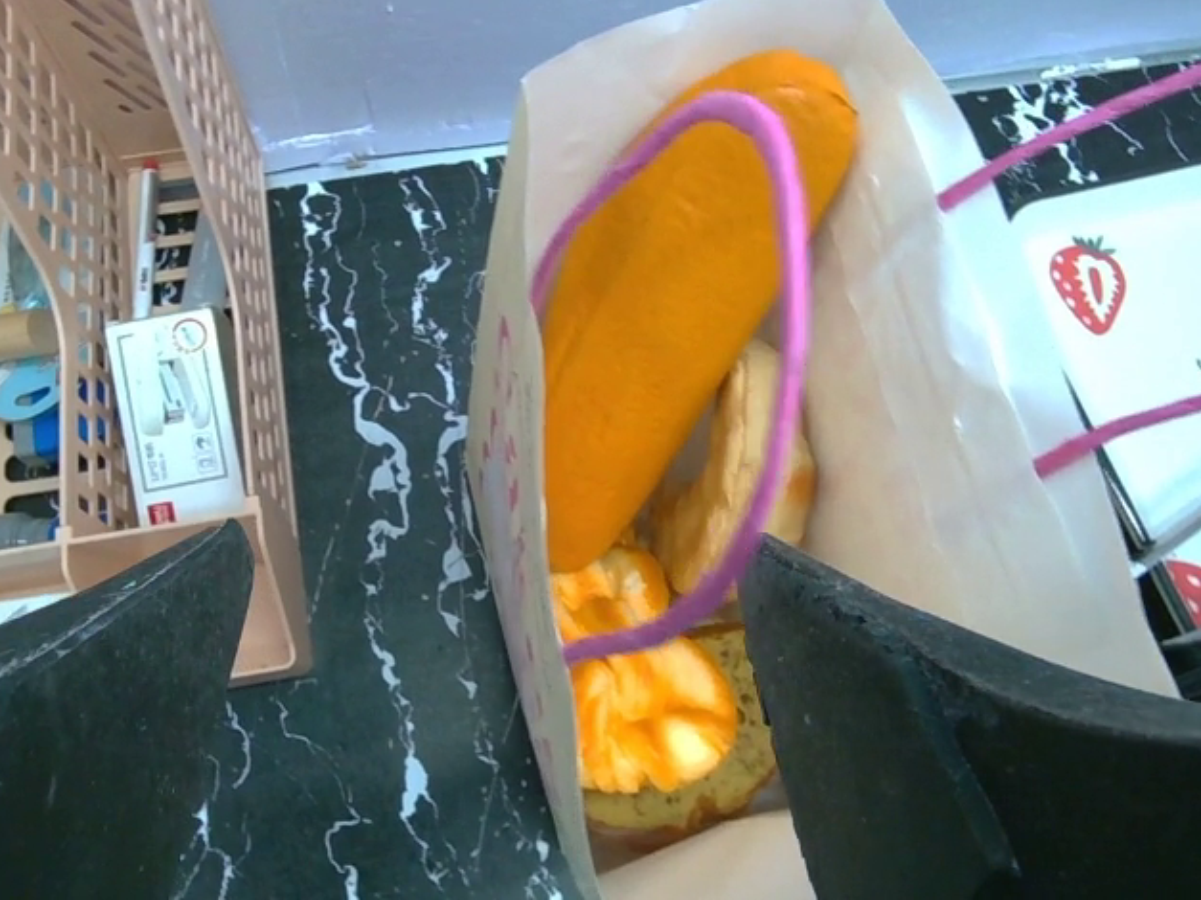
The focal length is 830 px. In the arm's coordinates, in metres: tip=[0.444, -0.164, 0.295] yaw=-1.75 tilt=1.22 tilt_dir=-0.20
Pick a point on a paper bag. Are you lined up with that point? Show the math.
Paper bag: at (924, 422)
Going straight down, the gripper lands at: (473, 680)
Gap right in the image ≈ 0.130 m
Gap up in the image ≈ 0.057 m
Image right, in the arm's axes = (cos(yaw), sin(yaw)) = (cos(-1.75), sin(-1.75)) = (-0.178, -0.984)
Image up, in the arm's axes = (-sin(yaw), cos(yaw)) = (0.984, -0.178)
Move = gap right × image right + gap up × image up = 0.130 × (-0.178, -0.984) + 0.057 × (0.984, -0.178) = (0.033, -0.138) m
New position = tip + move = (0.444, -0.164) + (0.033, -0.138) = (0.477, -0.302) m
Distance to move = √(0.033² + (-0.138)²) = 0.142 m
Lined up (within 0.02 m)? 0.142 ≥ 0.02, so no
